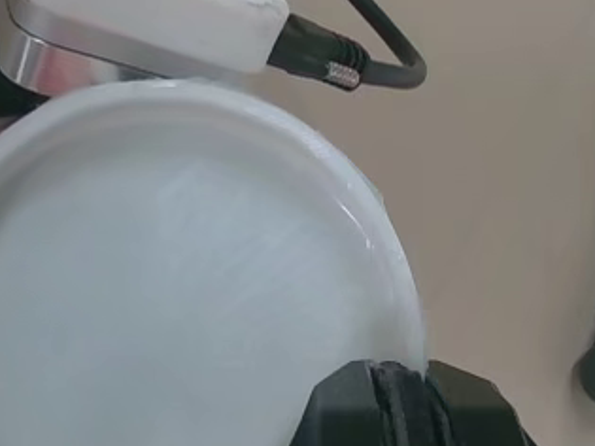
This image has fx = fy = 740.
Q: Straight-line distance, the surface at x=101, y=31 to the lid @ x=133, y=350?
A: 50 mm.
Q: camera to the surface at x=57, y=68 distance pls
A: 121 mm.
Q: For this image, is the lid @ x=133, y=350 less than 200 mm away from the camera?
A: Yep.
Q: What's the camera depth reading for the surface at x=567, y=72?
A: 394 mm.
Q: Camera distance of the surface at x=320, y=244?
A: 102 mm.
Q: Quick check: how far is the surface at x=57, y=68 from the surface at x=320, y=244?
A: 52 mm.
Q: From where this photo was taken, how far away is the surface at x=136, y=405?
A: 101 mm.
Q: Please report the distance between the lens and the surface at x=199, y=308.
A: 102 mm.
